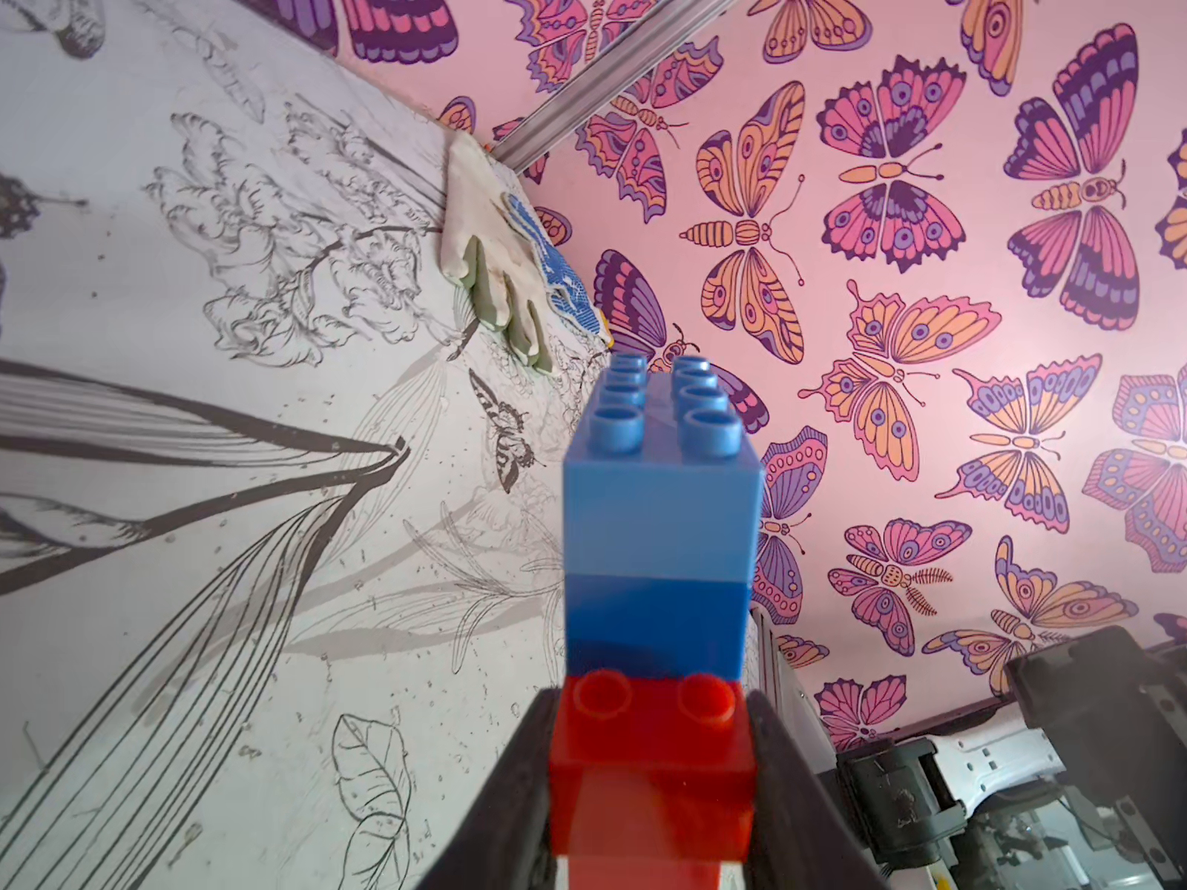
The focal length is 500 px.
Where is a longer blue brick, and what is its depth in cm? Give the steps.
Position in the image: (654, 628)
Opposite edges: (566, 624), (745, 634)
Apparent size = sqrt((745 - 566)**2 + (634 - 624)**2) = 179 px
True size ~ 3.1 cm
Distance = focal length * true size / apparent size = 500 * 3.1 / 179 = 8.7 cm
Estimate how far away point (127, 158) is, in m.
0.204
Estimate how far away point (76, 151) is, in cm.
18.7
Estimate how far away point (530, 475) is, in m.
0.370
